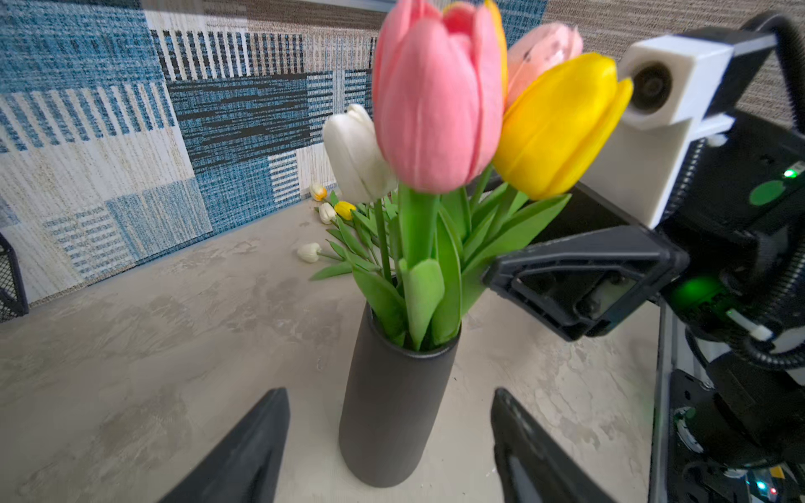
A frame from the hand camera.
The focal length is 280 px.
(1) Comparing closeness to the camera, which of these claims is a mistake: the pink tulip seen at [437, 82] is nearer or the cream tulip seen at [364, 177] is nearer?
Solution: The cream tulip is nearer.
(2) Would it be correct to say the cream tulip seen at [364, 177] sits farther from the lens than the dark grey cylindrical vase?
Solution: No.
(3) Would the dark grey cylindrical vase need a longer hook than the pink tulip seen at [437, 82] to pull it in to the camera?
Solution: Yes.
